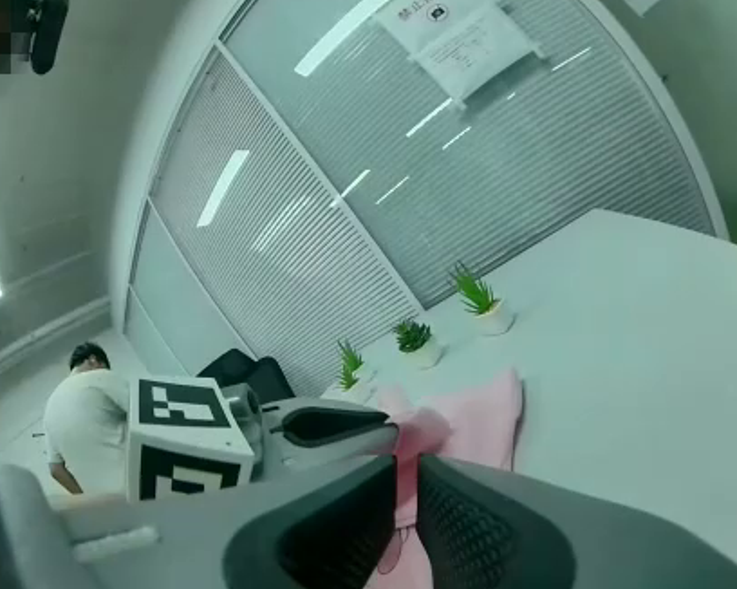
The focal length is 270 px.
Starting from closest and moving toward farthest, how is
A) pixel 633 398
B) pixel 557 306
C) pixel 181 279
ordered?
pixel 633 398 < pixel 557 306 < pixel 181 279

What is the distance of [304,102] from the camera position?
3.238ft

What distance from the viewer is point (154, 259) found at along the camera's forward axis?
73.12 inches

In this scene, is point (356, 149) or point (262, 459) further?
point (356, 149)

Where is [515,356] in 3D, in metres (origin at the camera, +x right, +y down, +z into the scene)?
(0.191, 0.079, 0.317)

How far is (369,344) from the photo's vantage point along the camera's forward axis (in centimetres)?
122.1

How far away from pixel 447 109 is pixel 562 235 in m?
0.55

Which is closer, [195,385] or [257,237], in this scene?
[195,385]

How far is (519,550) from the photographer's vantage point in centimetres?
3.8

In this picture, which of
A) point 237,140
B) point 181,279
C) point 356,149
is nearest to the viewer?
point 356,149

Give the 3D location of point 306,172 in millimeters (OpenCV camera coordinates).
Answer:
(-258, -495, 1081)

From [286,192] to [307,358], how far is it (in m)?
0.83

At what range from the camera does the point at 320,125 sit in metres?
0.99

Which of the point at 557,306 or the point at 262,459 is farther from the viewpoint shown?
the point at 557,306

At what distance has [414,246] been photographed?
1.00 meters

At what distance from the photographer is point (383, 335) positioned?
117.2 centimetres

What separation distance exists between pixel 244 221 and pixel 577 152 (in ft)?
4.59

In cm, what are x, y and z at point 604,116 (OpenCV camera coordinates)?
(68.5, -57.0, 57.9)

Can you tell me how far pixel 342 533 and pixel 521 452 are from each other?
0.19 meters

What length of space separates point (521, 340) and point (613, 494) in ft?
0.85

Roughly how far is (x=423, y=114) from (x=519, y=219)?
0.47 m

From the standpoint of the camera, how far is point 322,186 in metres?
1.07

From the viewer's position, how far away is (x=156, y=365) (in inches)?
102.28
